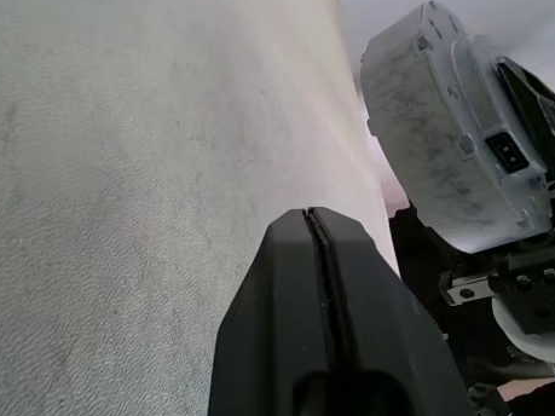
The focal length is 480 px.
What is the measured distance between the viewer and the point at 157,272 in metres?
0.15

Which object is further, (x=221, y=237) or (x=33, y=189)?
(x=221, y=237)

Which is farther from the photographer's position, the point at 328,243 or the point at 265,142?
the point at 265,142

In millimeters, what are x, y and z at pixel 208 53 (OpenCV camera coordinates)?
(-34, -76, 231)

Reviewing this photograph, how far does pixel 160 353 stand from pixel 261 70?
0.20 meters

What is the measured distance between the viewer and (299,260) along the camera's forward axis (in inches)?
2.88

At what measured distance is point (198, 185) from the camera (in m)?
0.19

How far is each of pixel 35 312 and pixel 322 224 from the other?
0.227 ft

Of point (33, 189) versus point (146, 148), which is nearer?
point (33, 189)

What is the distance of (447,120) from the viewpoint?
0.392ft

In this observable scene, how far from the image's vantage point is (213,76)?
230 mm

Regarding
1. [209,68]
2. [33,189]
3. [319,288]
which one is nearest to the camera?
[319,288]

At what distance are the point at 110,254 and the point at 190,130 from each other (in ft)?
0.26

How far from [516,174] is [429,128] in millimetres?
31

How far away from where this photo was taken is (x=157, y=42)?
0.626 feet

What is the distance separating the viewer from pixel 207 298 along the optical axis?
17.6 cm

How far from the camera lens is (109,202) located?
0.458 feet

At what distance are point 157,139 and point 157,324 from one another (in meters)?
0.07

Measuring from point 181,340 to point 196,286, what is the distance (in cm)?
2.3

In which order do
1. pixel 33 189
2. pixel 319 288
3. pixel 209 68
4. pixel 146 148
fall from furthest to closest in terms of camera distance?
1. pixel 209 68
2. pixel 146 148
3. pixel 33 189
4. pixel 319 288

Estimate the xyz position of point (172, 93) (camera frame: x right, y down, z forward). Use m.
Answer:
(-0.043, -0.047, 0.191)

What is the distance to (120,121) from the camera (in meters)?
0.15

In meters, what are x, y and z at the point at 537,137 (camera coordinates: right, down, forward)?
(0.075, -0.021, 0.140)
